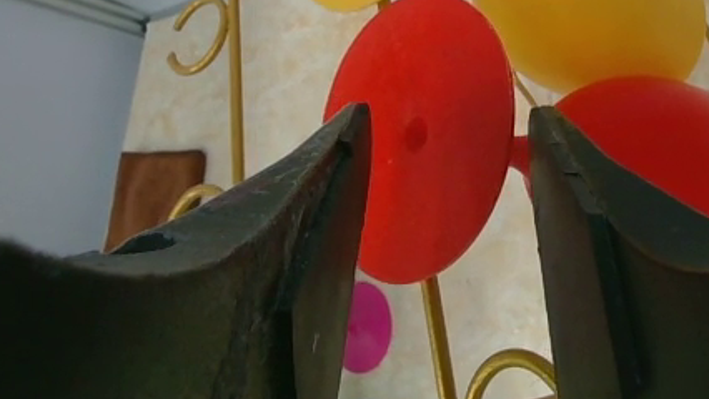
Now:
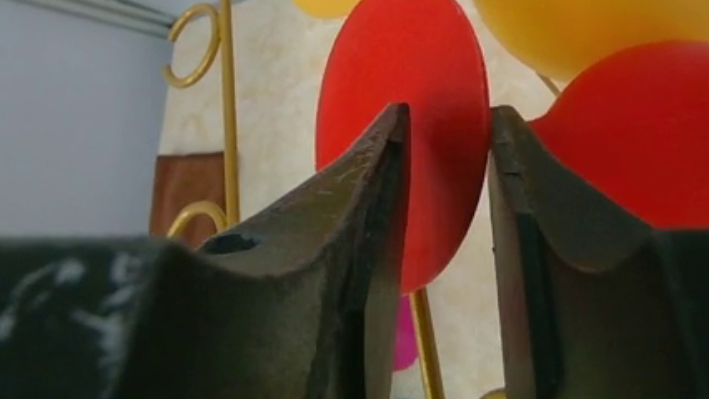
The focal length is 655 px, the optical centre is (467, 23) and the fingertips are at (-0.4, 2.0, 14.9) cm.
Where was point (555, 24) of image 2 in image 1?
[551, 30]
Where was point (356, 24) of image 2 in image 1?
[375, 26]
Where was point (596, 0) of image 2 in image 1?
[591, 10]
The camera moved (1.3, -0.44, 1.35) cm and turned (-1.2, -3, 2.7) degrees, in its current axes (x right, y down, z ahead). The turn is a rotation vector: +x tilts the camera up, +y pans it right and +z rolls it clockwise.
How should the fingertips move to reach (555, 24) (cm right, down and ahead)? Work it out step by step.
Match in image 1: (551, 30)
Lens distortion: small
Corrected for the turn = (551, 30) rotated by (1.2, 3, -2.7) degrees = (586, 11)
Shift in x = 586 - 555 = 31 px
Pixels from centre = 586 - 467 = 119 px
Depth = (focal length · move right - pixels from centre · move ahead) / shift = (655 · 1.3 - 119 · 1.35) / 31 = (851.5 - 160.65) / 31 = 690.85 / 31 = 22.3 cm
Right of the camera = (x - centre x) · depth / focal length = (555 - 467) · 22.3 / 655 = 3.0 cm
Down from the camera = (y - centre y) · depth / focal length = (24 - 23) · 22.3 / 655 = 0.0 cm
Offset = (right, down, depth) - fingertips = (3.0, 0.0, 22.3) - (-0.4, 2.0, 14.9) = (3.4, -2.0, 7.4) cm
Between the fingers? no
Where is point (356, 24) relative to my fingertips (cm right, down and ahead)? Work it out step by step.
Match in image 1: (375, 26)
Lens distortion: small
Corrected for the turn = (375, 26) rotated by (1.2, 3, -2.7) degrees = (410, 16)
Shift in x = 410 - 356 = 54 px
Pixels from centre = 410 - 467 = -57 px
Depth = (focal length · move right - pixels from centre · move ahead) / shift = (655 · 1.3 - (-57) · 1.35) / 54 = (851.5 - (-76.95)) / 54 = 928.45 / 54 = 17.2 cm
Right of the camera = (x - centre x) · depth / focal length = (356 - 467) · 17.2 / 655 = -2.9 cm
Down from the camera = (y - centre y) · depth / focal length = (24 - 23) · 17.2 / 655 = 0.0 cm
Offset = (right, down, depth) - fingertips = (-2.9, 0.0, 17.2) - (-0.4, 2.0, 14.9) = (-2.5, -2.0, 2.3) cm
Between the fingers? no
